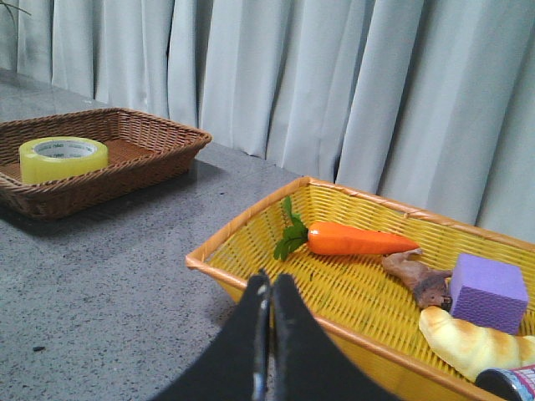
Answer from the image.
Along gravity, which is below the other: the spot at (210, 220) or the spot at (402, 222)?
the spot at (210, 220)
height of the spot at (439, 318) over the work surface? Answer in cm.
roughly 3.5 centimetres
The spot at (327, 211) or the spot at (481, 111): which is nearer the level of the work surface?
the spot at (327, 211)
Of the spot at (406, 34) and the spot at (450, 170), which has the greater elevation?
the spot at (406, 34)
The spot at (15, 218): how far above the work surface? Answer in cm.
roughly 0.0 centimetres
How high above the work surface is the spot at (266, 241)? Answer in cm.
roughly 3.1 centimetres
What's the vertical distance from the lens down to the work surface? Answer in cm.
roughly 27.6 centimetres
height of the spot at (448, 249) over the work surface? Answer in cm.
roughly 4.0 centimetres
